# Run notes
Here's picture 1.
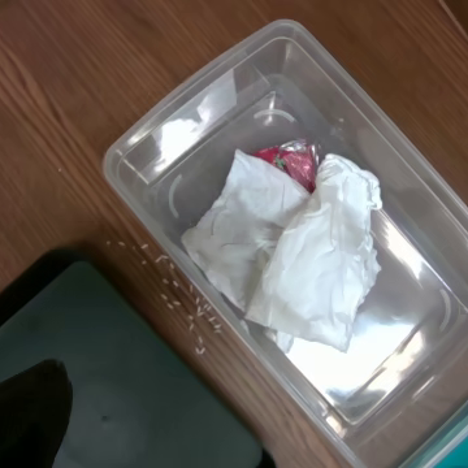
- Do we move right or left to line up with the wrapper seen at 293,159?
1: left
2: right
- 2
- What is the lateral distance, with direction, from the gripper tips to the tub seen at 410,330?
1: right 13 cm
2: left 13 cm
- 1
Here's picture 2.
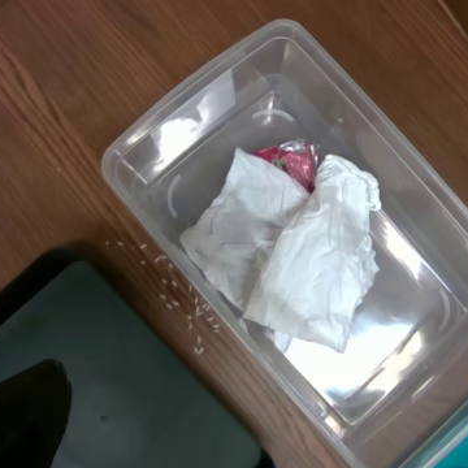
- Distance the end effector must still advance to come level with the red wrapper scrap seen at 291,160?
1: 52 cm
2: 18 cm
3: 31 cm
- 3
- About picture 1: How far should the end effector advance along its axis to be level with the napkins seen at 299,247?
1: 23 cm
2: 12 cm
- 1
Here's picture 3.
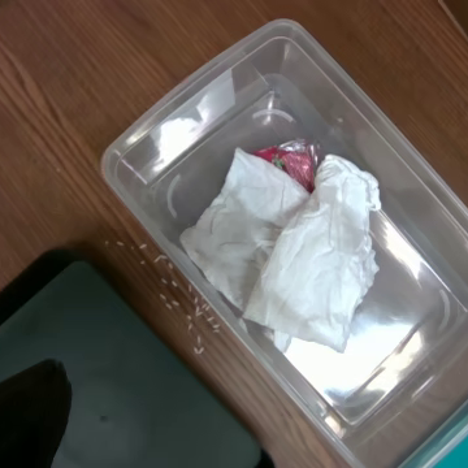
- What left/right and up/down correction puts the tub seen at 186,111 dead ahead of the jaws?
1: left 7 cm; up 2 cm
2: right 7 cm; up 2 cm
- 1
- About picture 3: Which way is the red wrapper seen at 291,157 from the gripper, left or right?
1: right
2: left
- 1
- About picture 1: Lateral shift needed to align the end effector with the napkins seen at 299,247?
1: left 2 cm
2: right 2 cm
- 2
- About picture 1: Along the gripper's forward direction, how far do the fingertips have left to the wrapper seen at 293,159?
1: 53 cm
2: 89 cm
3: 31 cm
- 3
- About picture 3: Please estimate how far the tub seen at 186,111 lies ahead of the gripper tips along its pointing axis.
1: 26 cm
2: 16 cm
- 1
